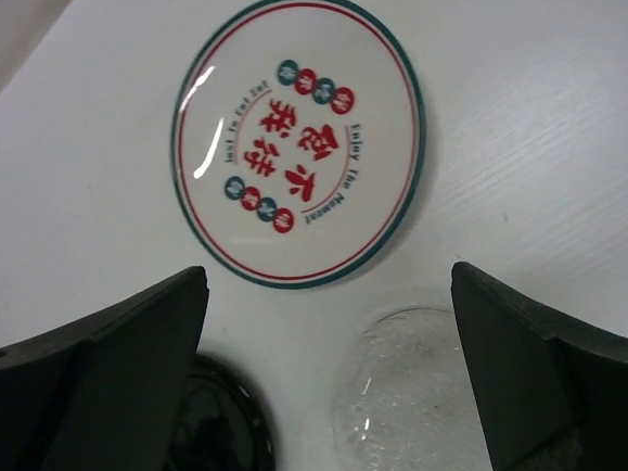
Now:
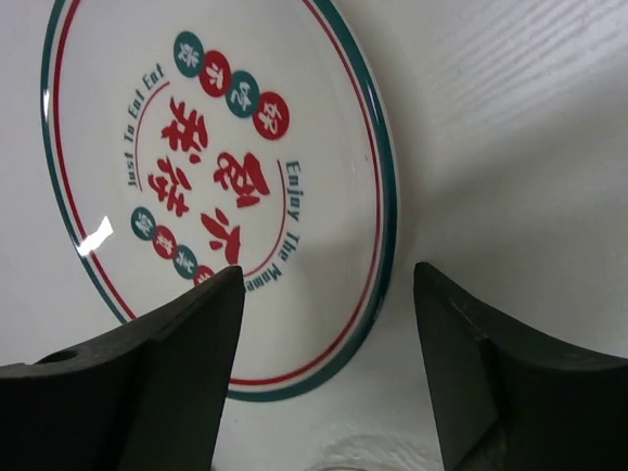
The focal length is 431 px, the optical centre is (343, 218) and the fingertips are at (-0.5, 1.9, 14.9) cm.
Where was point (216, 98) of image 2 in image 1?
[305, 95]
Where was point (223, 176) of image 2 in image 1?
[305, 142]
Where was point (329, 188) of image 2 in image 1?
[379, 136]
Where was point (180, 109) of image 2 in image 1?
[277, 105]
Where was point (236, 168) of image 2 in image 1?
[316, 135]
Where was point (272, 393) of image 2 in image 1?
[331, 276]
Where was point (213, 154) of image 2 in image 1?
[299, 129]
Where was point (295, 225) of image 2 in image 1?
[356, 163]
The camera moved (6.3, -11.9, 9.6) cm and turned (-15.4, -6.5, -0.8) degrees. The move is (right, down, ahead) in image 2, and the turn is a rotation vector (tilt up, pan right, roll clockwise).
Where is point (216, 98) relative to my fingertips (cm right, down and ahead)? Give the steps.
Same point in image 1: (305, 95)
Lens distortion: small
With the camera's turn undone = (305, 95) rotated by (15.4, 6.5, 0.8) degrees = (355, -44)
Parallax in y = -44 - 98 = -142 px
Pixels from centre = -44 - 218 = -262 px
Depth = (focal length × move down - pixels from centre × move ahead) / parallax = (431 × (-11.9) - (-262) × 9.6) / (-142) = (-5128.9 - (-2515.2)) / (-142) = -2613.7 / (-142) = 18.4 cm
Right of the camera = (x - centre x) × depth / focal length = (216 - 343) × 18.4 / 431 = -5.4 cm
Down from the camera = (y - centre y) × depth / focal length = (98 - 218) × 18.4 / 431 = -5.1 cm
Offset = (right, down, depth) - fingertips = (-5.4, -5.1, 18.4) - (-0.5, 1.9, 14.9) = (-4.9, -7.0, 3.5) cm
Would the fingertips close on that exact spot? no
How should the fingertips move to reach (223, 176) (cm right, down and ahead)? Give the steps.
Same point in image 1: (305, 142)
Lens distortion: small
With the camera's turn undone = (305, 142) rotated by (15.4, 6.5, 0.8) degrees = (355, 14)
Parallax in y = 14 - 176 = -162 px
Pixels from centre = 14 - 218 = -204 px
Depth = (focal length × move down - pixels from centre × move ahead) / parallax = (431 × (-11.9) - (-204) × 9.6) / (-162) = (-5128.9 - (-1958.4)) / (-162) = -3170.5 / (-162) = 19.6 cm
Right of the camera = (x - centre x) × depth / focal length = (223 - 343) × 19.6 / 431 = -5.5 cm
Down from the camera = (y - centre y) × depth / focal length = (176 - 218) × 19.6 / 431 = -1.9 cm
Offset = (right, down, depth) - fingertips = (-5.5, -1.9, 19.6) - (-0.5, 1.9, 14.9) = (-5.0, -3.8, 4.7) cm
Would the fingertips close on that exact spot? no
